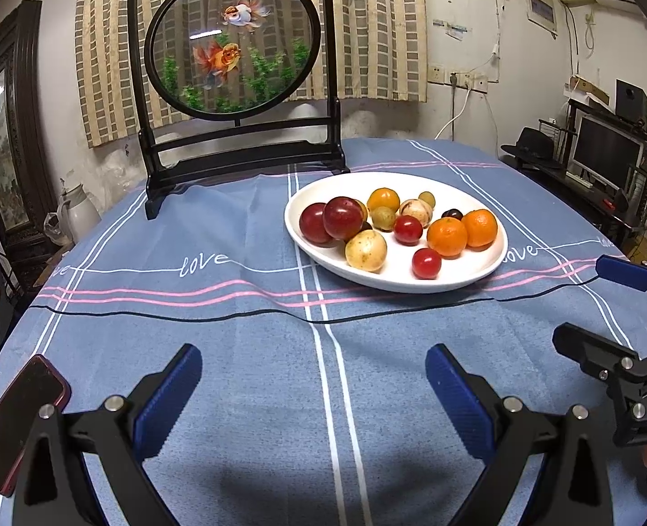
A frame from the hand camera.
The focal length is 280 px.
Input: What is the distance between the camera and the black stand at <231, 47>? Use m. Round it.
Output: 0.34
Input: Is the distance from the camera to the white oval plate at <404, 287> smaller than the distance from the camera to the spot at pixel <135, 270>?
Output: yes
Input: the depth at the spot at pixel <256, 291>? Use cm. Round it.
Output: 23
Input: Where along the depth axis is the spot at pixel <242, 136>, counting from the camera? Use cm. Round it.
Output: 102
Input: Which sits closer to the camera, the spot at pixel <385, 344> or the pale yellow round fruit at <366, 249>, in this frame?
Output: spot at pixel <385, 344>
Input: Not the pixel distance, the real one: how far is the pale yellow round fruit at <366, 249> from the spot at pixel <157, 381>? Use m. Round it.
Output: 0.19
